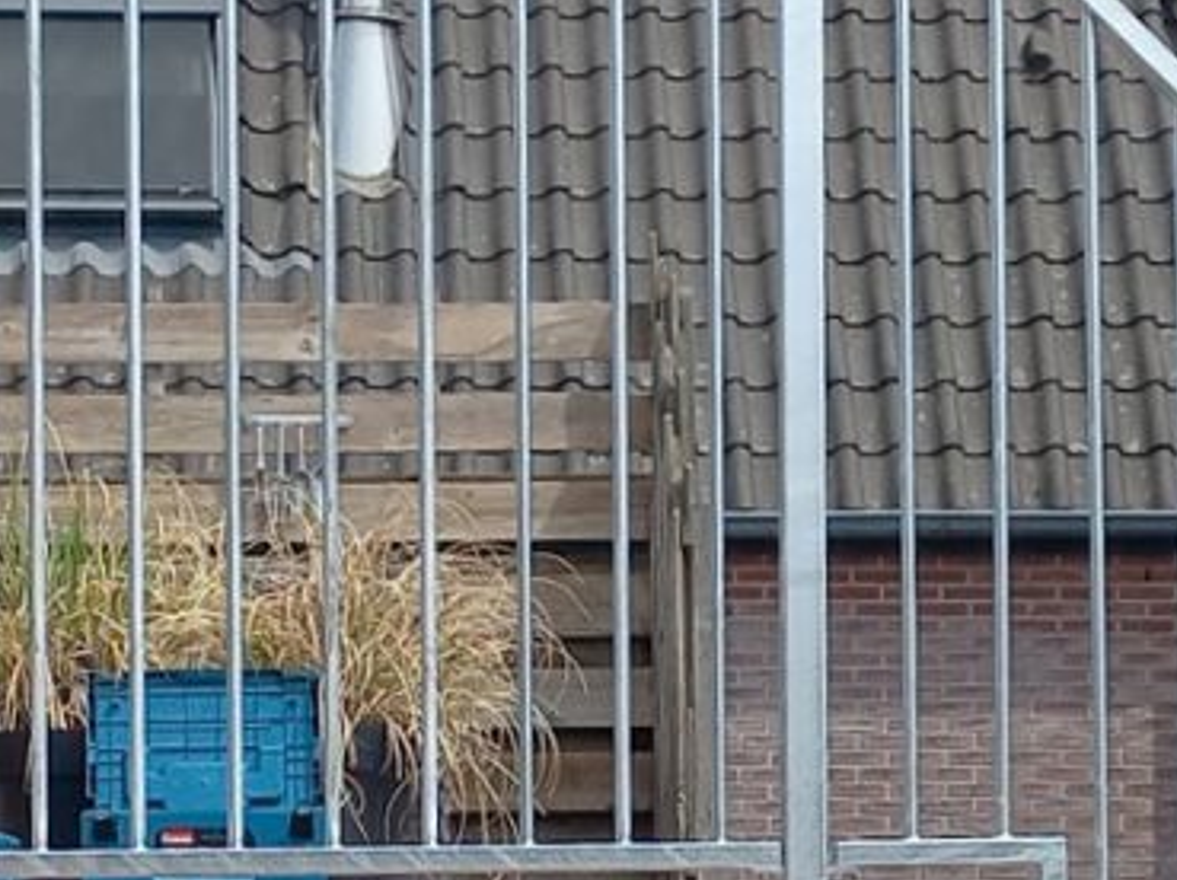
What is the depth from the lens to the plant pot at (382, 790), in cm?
547.7
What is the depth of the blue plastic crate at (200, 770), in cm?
480.9
